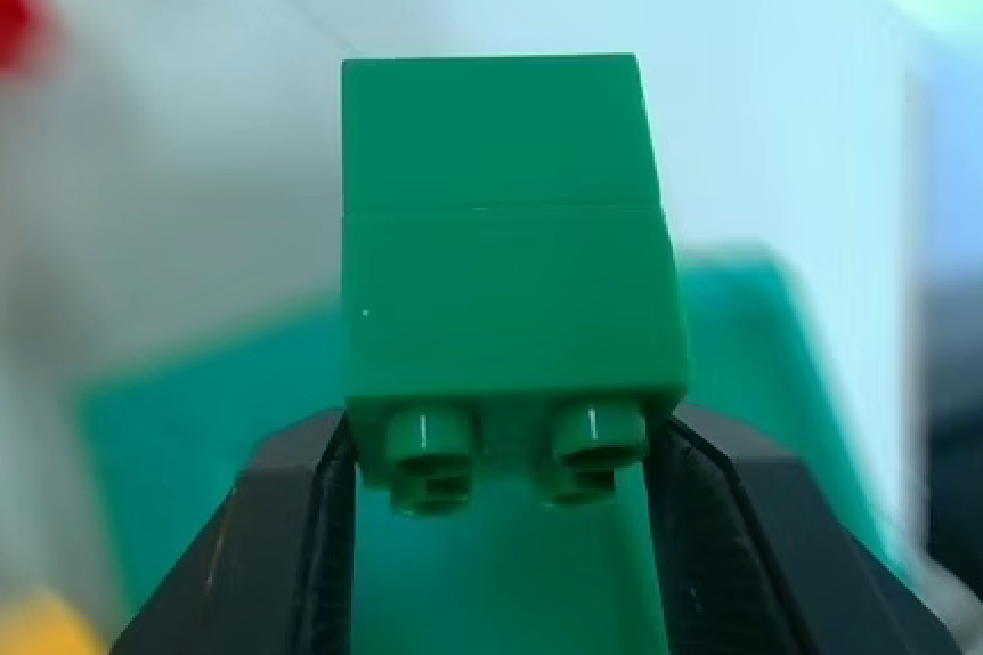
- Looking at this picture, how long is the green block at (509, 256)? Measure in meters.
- Around 0.048m.
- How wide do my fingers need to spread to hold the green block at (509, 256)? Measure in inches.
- Around 1.3in.
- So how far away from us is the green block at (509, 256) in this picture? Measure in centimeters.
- Around 9.2cm.
